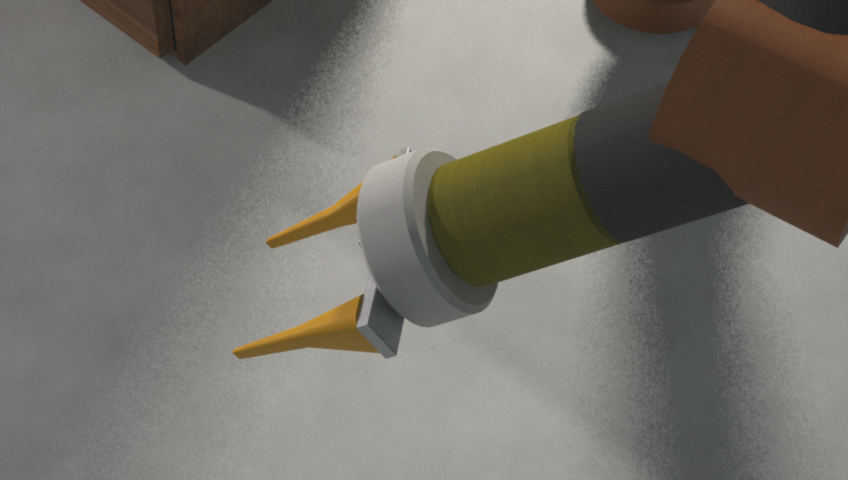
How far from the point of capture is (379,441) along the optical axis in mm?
789

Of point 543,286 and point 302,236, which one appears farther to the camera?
point 543,286

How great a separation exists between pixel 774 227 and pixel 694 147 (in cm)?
39.1

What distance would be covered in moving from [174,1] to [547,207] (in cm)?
41.9

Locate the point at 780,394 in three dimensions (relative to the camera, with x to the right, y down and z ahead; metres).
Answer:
(0.193, 0.084, 0.817)

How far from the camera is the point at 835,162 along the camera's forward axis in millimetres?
488

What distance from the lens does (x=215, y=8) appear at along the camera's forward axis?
3.035 feet

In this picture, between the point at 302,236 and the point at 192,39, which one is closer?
the point at 302,236

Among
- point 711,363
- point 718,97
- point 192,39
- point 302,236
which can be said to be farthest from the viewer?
point 192,39

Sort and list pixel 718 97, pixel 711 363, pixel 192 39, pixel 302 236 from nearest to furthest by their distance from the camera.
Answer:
pixel 718 97 < pixel 302 236 < pixel 711 363 < pixel 192 39

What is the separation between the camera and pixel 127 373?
2.642 feet

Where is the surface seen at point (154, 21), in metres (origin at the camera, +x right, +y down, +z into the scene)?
(-0.161, -0.130, 0.900)

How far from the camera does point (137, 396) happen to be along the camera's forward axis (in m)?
0.797

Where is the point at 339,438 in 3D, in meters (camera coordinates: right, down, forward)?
(-0.044, 0.104, 0.789)

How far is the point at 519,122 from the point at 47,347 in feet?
1.021

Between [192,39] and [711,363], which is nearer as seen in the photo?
[711,363]

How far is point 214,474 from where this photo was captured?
773 mm

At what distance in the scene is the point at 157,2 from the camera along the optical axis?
0.891 metres

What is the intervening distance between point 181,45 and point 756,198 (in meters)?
0.496

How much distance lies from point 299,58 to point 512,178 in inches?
16.46

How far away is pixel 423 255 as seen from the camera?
1.844 feet

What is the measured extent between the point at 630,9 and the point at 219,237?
0.301 metres

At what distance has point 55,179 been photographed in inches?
34.60
